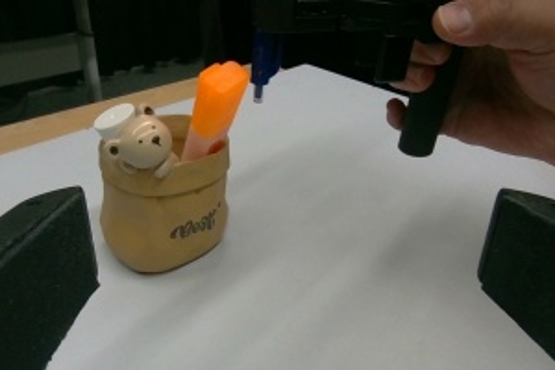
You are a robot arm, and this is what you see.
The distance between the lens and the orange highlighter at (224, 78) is 19.6 centimeters.
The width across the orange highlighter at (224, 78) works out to 2.0 centimeters.
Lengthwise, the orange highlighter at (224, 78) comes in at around 5.2 centimeters.
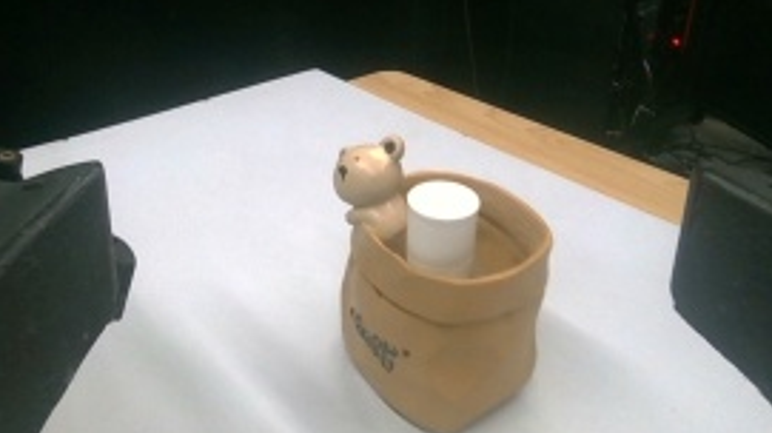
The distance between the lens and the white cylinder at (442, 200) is 21.4 centimeters.
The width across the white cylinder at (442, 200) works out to 2.3 centimeters.
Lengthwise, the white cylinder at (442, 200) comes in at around 3.3 centimeters.
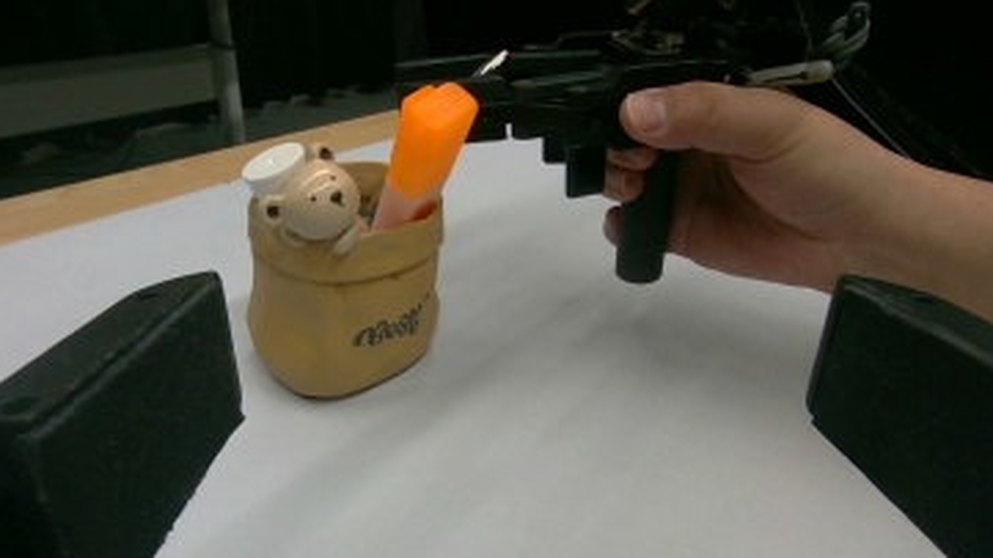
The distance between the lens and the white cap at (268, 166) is 21.8 centimeters.
